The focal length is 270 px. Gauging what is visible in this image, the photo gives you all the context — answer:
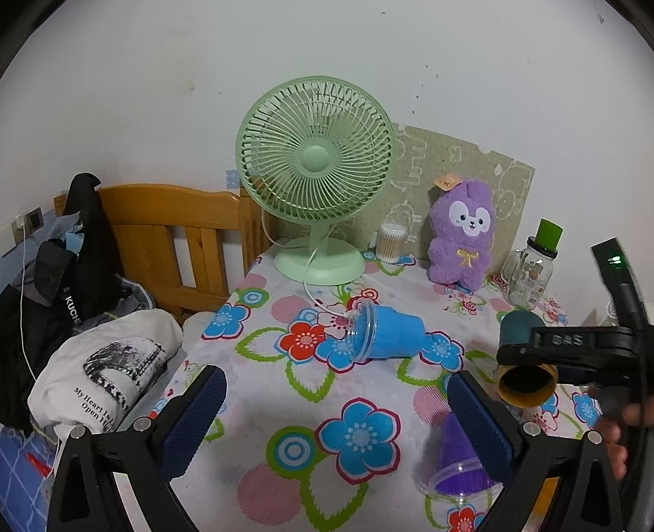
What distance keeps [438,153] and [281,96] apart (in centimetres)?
34.2

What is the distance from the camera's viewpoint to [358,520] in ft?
0.47

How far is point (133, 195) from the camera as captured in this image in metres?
0.57

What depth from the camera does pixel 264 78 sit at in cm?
45.1

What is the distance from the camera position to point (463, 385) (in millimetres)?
90

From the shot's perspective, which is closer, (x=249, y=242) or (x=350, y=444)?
(x=350, y=444)

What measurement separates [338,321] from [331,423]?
0.16 m

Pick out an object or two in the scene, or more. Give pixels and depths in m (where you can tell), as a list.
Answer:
- green fan (317, 162): 0.318 m
- purple cup (458, 462): 0.143 m
- green lid (550, 235): 0.374 m
- purple plush toy (465, 234): 0.452 m
- teal cup (520, 328)
- cotton-swab jar (391, 243): 0.533 m

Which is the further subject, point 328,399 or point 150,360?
point 150,360

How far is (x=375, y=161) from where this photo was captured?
0.34m

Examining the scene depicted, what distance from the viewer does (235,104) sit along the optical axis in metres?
0.48

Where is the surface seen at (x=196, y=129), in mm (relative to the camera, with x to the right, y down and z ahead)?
(-306, -327, 514)

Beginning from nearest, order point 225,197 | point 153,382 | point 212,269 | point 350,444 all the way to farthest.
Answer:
point 350,444, point 153,382, point 225,197, point 212,269

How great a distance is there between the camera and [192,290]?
69.9 centimetres

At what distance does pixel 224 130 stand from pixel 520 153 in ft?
2.14

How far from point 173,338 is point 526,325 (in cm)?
60.9

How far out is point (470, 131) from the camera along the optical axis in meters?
0.44

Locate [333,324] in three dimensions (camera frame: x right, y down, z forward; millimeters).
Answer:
(9, 82, 371)
